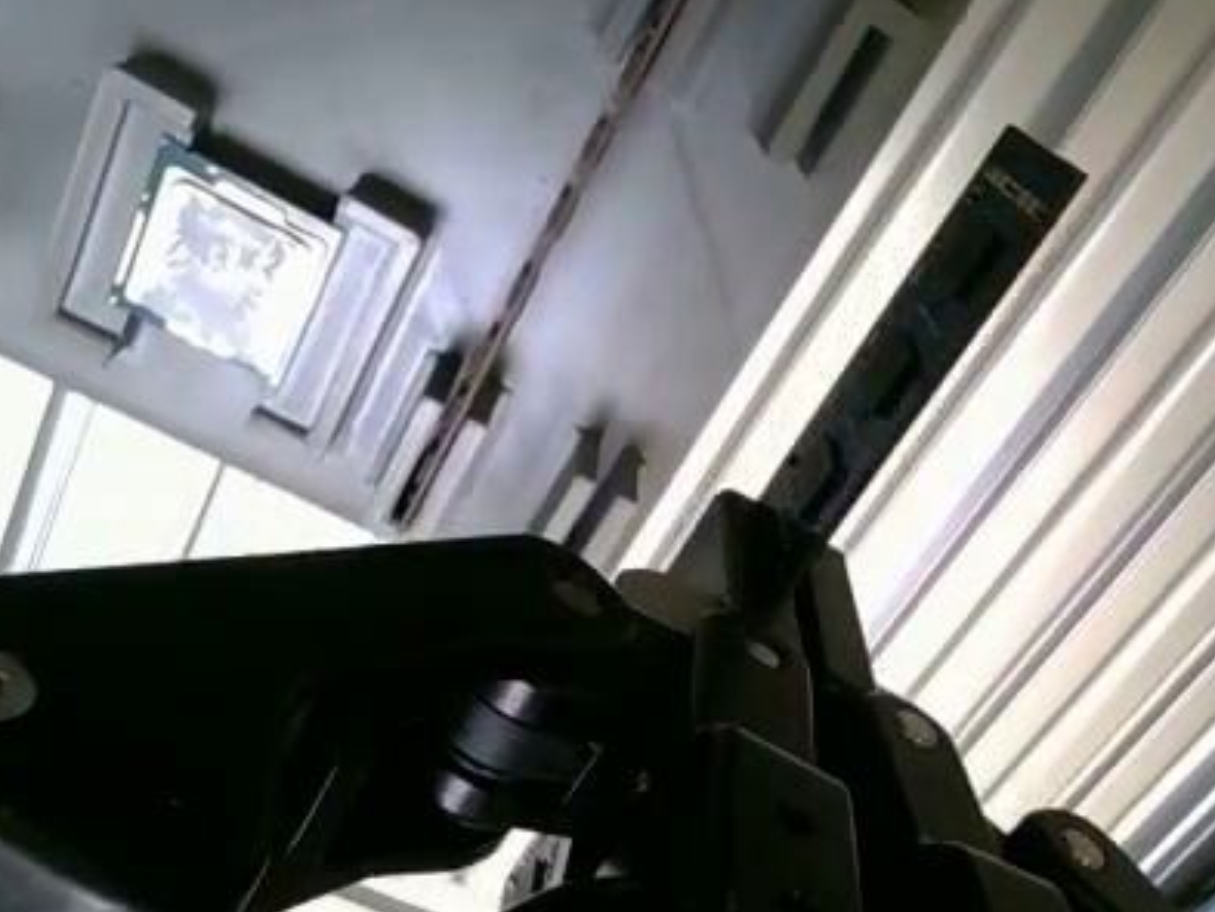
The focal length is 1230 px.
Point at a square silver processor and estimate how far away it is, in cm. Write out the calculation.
Position in the image: (230, 264)
Edge pixels: (183, 341), (259, 189)
Size in pixels = √((259 - 183)² + (341 - 189)²) = 170 px
Real size ≈ 3.6 cm
Distance from the camera = focal length × real size / size in pixels = 1230 × 3.6 / 170 = 26.0 cm
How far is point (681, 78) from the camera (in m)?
0.244
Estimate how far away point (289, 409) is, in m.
0.268
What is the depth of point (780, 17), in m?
0.240
